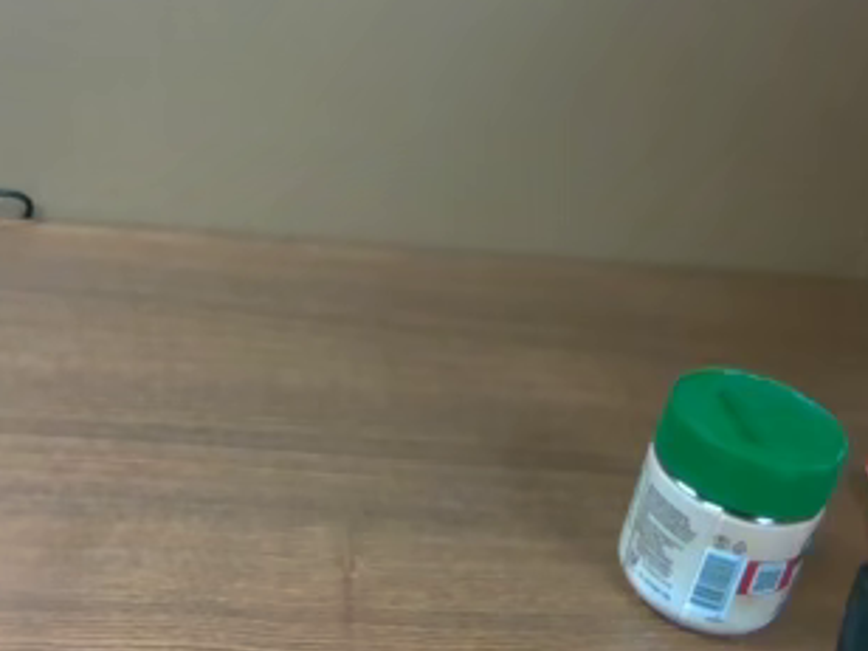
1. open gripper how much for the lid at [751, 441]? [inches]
~2.5 inches
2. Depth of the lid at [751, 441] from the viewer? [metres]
~0.334 metres
